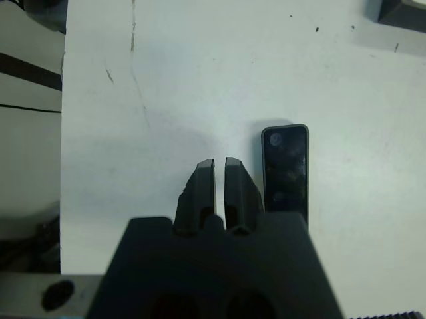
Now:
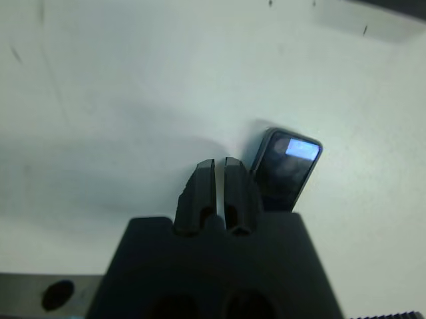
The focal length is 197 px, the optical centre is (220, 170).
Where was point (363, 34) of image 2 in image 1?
[395, 51]
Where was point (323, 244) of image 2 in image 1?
[366, 236]
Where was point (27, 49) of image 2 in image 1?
[119, 71]
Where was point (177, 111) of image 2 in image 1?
[237, 118]
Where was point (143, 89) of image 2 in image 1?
[211, 101]
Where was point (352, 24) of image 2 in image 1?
[386, 43]
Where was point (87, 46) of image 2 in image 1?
[169, 70]
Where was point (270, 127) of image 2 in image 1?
moved
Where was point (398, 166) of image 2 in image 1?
out of view
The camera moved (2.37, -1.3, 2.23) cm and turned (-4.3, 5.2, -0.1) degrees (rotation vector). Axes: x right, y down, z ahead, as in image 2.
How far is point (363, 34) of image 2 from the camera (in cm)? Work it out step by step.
Match in image 1: (395, 51)
Lens distortion: too large to triangulate
Depth ≈ 9.4 cm
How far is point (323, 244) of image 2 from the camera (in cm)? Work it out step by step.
Match in image 1: (366, 236)
Lens distortion: small
Corrected for the turn = (366, 236) rotated by (4.3, -5.2, 0.1) degrees = (337, 217)
Parallax in y = 217 - 244 = -27 px
Pixels from centre = 217 - 170 = 47 px
Depth = (focal length · move down - pixels from centre · move ahead) / parallax = (197 · (-1.3) - 47 · 2.23) / (-27) = (-256.1 - 104.81) / (-27) = -360.91 / (-27) = 13.4 cm
